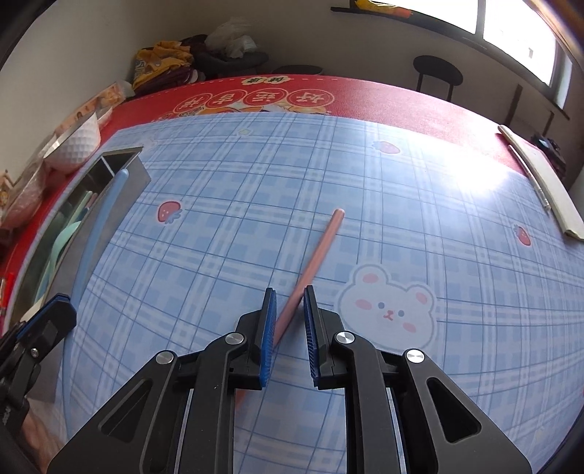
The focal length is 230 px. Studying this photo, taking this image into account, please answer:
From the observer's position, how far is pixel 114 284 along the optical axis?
0.142 metres

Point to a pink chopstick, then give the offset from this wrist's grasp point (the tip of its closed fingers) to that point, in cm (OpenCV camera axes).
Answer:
[321,248], offset (2.1, -3.2, 1.8)

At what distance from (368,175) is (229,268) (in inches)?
5.48

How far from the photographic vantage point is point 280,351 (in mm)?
114

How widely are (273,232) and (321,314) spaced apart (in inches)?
3.06

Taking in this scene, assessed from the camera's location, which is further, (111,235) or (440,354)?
(111,235)

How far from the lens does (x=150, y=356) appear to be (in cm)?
11.2

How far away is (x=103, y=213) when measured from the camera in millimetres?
99

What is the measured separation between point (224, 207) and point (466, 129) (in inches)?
14.83

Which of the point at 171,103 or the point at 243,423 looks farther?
the point at 171,103

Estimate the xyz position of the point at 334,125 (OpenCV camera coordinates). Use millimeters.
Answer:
(54, -135, 234)

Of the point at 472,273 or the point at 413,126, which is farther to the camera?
the point at 413,126

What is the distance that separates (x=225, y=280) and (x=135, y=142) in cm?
30.6

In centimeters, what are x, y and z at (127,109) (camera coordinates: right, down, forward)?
(-43.5, -35.9, 41.3)

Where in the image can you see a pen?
(536, 183)

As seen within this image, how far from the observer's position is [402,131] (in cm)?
22.7

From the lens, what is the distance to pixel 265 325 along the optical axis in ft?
0.285

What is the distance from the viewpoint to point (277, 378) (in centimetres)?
10.6

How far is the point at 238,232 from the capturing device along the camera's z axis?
16.0 centimetres
